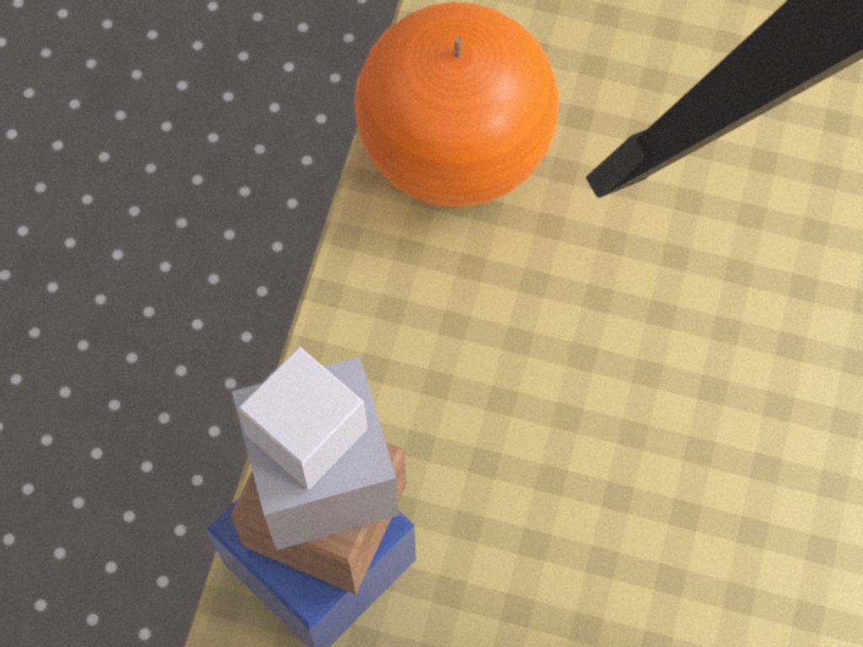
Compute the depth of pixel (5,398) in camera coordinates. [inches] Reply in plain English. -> Looks like 58.1in.
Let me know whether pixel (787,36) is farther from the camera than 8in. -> Yes
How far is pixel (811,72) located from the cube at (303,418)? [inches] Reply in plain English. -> 7.3in or so.
